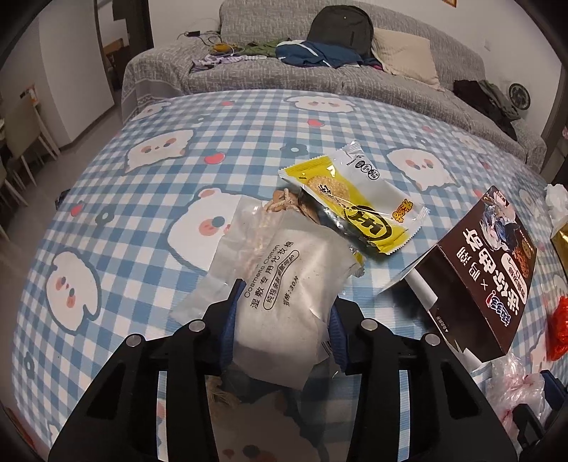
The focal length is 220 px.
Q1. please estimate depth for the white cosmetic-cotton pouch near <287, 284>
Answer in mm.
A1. Around 91 millimetres.

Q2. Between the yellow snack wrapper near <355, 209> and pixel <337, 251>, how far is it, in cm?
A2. Estimated: 7.1 centimetres.

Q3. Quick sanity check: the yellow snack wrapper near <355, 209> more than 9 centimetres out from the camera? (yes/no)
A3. Yes

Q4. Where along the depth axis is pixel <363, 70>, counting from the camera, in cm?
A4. Around 70.7 centimetres.

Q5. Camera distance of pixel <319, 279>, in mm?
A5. Roughly 94 millimetres from the viewpoint.

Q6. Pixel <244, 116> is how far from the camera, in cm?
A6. Estimated at 27.4 centimetres.

